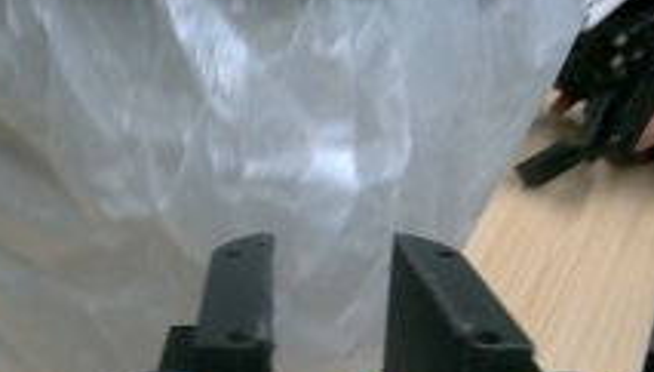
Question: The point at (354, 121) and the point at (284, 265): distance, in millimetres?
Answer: about 31 millimetres

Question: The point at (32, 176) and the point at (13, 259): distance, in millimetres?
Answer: about 31 millimetres

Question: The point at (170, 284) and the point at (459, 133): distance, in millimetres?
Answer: about 74 millimetres

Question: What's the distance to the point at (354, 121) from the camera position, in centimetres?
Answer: about 13.2 centimetres

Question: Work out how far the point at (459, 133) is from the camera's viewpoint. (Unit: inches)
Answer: about 6.2 inches

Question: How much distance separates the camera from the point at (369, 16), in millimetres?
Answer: about 130 millimetres

